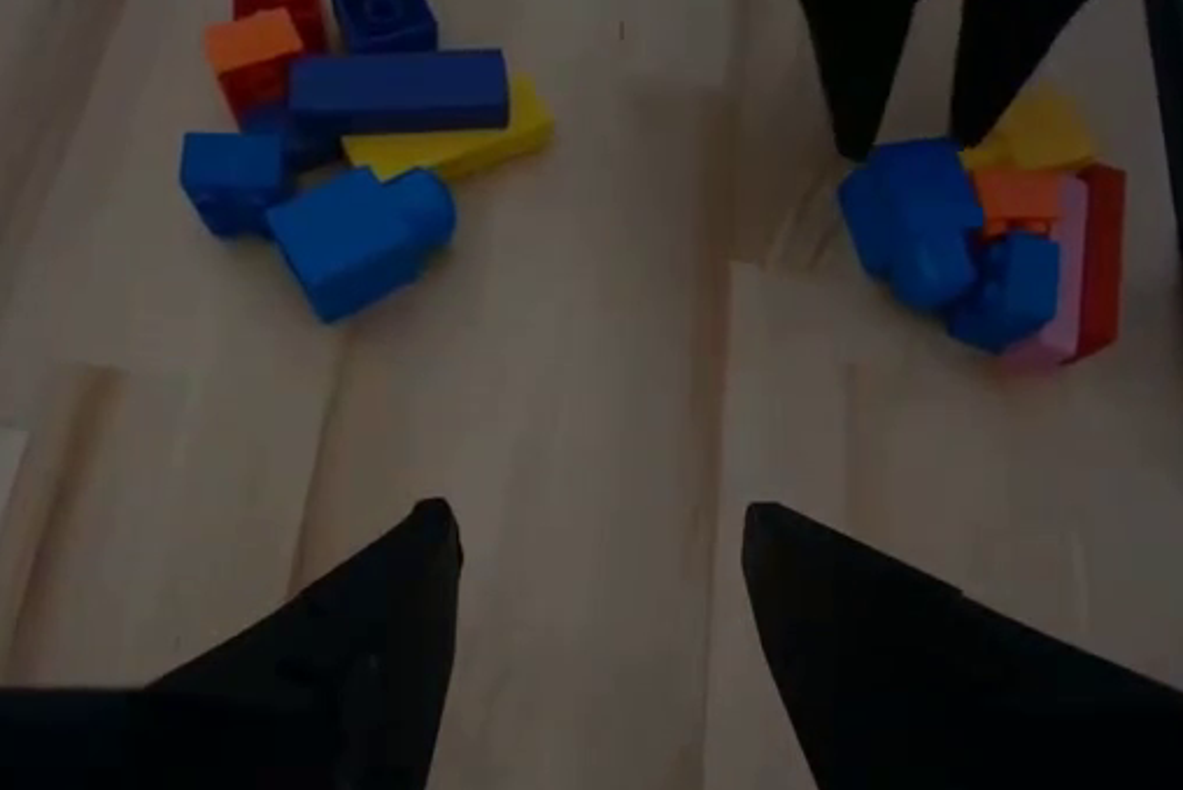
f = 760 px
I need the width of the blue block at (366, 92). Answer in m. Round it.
0.03 m
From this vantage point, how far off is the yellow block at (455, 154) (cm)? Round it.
28 cm
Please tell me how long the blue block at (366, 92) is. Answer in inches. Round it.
3 in
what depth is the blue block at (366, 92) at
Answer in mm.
266 mm
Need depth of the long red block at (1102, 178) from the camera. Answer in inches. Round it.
12 in
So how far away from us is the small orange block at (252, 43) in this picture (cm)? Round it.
26 cm
